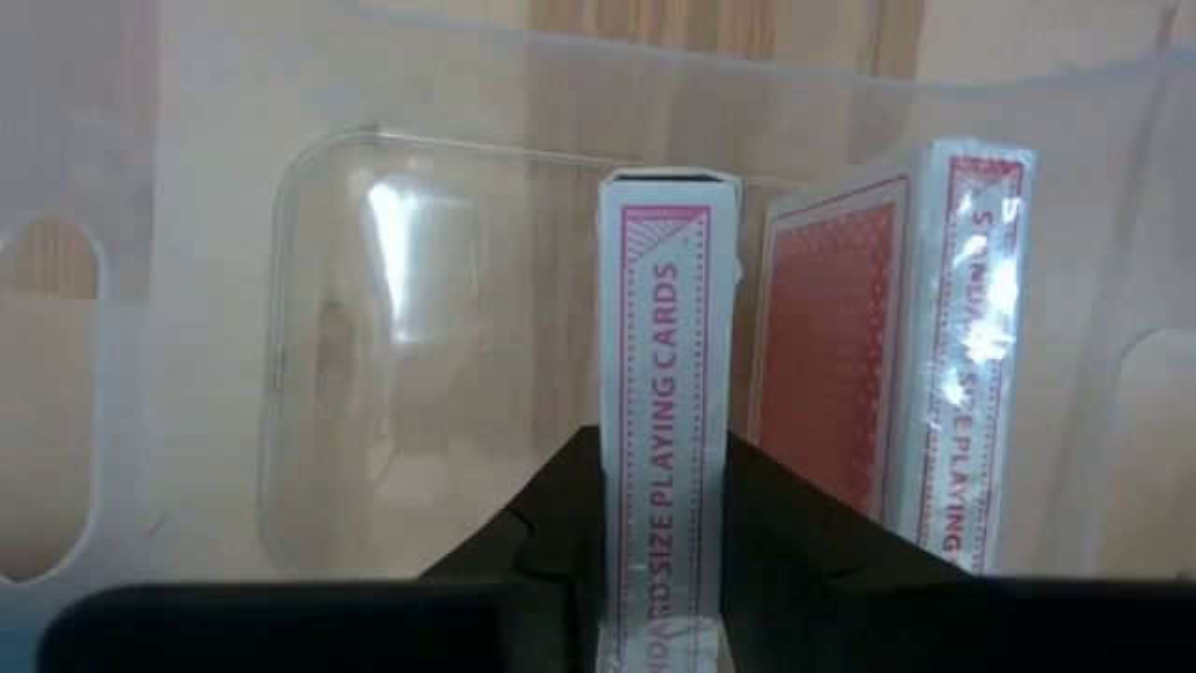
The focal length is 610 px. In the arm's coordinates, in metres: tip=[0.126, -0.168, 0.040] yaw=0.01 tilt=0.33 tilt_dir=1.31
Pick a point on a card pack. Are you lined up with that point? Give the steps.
Card pack: pixel (658, 412)
Spot straight below the gripper: (657, 448)
Gap right in the picture ≈ -0.005 m
Gap up in the picture ≈ 0.010 m
Picture right, in the arm's axes = (cos(yaw), sin(yaw)) = (cos(0.01), sin(0.01)) = (1.000, 0.010)
Picture up, in the arm's axes = (-sin(yaw), cos(yaw)) = (-0.010, 1.000)
Move = gap right × picture right + gap up × picture up = -0.005 × (1.000, 0.010) + 0.010 × (-0.010, 1.000) = (-0.005, 0.010) m
Target = tip + move = (0.126, -0.168) + (-0.005, 0.010) = (0.121, -0.158) m
Distance to move = √((-0.005)² + 0.010²) = 0.011 m
Lined up (within 0.02 m)? 0.011 < 0.02, so yes
